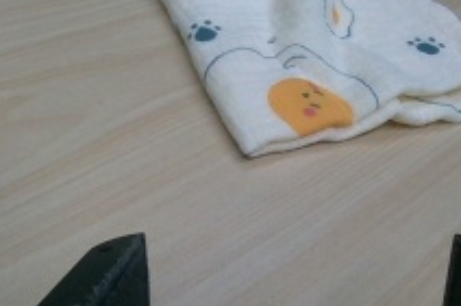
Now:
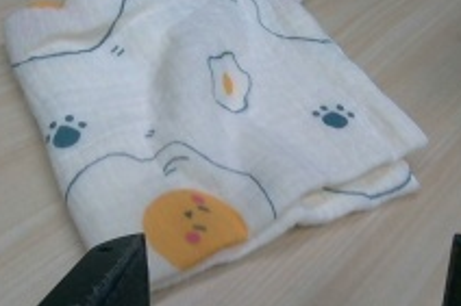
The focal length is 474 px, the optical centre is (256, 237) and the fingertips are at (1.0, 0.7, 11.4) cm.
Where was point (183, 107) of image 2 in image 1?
[301, 19]
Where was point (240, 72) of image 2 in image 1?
[345, 9]
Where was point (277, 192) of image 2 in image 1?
[380, 87]
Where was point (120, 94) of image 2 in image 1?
[247, 13]
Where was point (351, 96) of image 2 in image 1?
[441, 32]
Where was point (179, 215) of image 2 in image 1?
[298, 95]
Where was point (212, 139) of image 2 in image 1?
[324, 47]
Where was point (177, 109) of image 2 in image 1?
[296, 21]
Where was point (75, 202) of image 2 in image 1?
[212, 78]
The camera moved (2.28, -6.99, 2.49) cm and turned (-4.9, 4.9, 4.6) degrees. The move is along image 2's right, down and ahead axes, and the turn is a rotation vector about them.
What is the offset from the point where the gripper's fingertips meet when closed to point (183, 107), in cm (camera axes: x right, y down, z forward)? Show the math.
Same point in image 1: (301, 19)
Lens distortion: small
Corrected for the turn = (301, 19) rotated by (4.9, -4.9, -4.6) degrees = (241, -33)
Parallax in y = -33 - 107 = -140 px
Pixels from centre = -33 - 237 = -270 px
Depth = (focal length * move down - pixels from centre * move ahead) / parallax = (474 * (-6.99) - (-270) * 2.49) / (-140) = (-3313.26 - (-672.3)) / (-140) = -2640.96 / (-140) = 18.9 cm
Right of the camera = (x - centre x) * depth / focal length = (183 - 256) * 18.9 / 474 = -2.9 cm
Down from the camera = (y - centre y) * depth / focal length = (107 - 237) * 18.9 / 474 = -5.2 cm
From the fingertips = (right, down, depth) - fingertips = (-2.9, -5.2, 18.9) - (1.0, 0.7, 11.4) = (-3.9, -5.9, 7.5) cm
Between the fingers? no
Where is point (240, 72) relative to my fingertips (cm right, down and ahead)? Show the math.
Same point in image 1: (345, 9)
Lens distortion: small
Corrected for the turn = (345, 9) rotated by (4.9, -4.9, -4.6) degrees = (286, -45)
Parallax in y = -45 - 72 = -117 px
Pixels from centre = -45 - 237 = -282 px
Depth = (focal length * move down - pixels from centre * move ahead) / parallax = (474 * (-6.99) - (-282) * 2.49) / (-117) = (-3313.26 - (-702.18)) / (-117) = -2611.08 / (-117) = 22.3 cm
Right of the camera = (x - centre x) * depth / focal length = (240 - 256) * 22.3 / 474 = -0.8 cm
Down from the camera = (y - centre y) * depth / focal length = (72 - 237) * 22.3 / 474 = -7.8 cm
From the fingertips = (right, down, depth) - fingertips = (-0.8, -7.8, 22.3) - (1.0, 0.7, 11.4) = (-1.8, -8.5, 10.9) cm
Between the fingers? no
